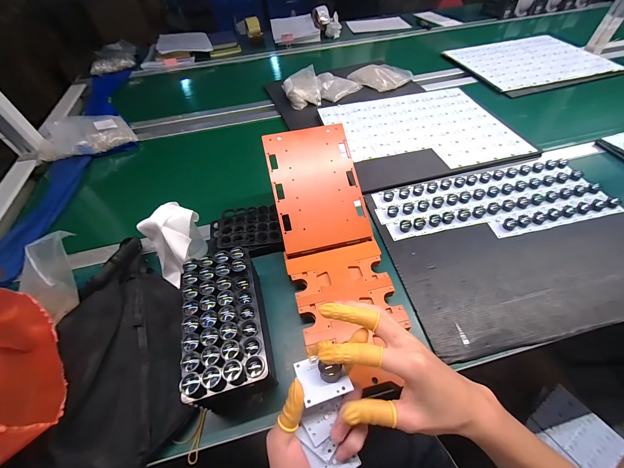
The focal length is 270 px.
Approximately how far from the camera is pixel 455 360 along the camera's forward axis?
39.1cm

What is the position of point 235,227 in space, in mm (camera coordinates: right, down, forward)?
(-151, -13, 526)

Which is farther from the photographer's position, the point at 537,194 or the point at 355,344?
the point at 537,194

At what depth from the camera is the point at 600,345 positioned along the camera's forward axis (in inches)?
37.72

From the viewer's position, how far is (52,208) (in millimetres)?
628

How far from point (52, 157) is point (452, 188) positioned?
1050mm

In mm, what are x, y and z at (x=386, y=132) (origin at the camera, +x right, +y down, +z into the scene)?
(203, -278, 729)

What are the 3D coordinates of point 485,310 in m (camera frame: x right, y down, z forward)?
(0.279, 0.123, 0.430)

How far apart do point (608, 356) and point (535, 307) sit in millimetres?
908

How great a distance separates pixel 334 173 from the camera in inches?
19.75

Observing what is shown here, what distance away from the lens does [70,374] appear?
0.359m

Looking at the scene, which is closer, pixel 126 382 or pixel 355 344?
pixel 355 344

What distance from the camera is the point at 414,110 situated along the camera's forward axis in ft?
2.583

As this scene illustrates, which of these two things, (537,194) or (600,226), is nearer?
(600,226)

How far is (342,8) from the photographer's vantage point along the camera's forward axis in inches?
73.43

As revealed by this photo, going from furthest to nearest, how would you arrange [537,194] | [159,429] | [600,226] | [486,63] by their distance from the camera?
[486,63] > [537,194] > [600,226] > [159,429]

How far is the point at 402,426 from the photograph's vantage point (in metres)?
0.236

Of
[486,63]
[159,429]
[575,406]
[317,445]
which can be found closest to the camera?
[317,445]

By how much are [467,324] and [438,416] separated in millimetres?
228

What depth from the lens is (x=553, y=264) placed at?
47.3cm

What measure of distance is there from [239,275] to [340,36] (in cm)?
133.7

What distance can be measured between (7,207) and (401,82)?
45.29 inches

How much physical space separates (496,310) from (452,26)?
1.438 m
